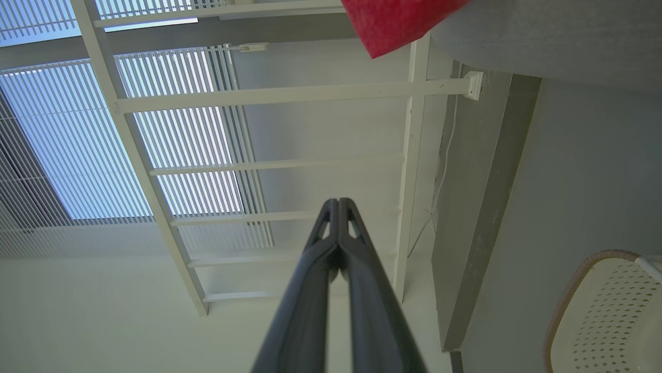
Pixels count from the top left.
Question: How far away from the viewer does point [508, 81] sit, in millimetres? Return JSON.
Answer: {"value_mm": 580}

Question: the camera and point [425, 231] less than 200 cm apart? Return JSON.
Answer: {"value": true}

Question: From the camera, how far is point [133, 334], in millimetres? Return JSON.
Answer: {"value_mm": 1016}

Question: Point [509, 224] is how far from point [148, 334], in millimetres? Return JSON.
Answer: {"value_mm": 1376}

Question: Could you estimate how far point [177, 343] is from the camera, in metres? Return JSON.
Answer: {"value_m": 1.00}

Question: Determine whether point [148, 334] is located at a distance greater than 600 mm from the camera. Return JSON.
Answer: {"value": true}

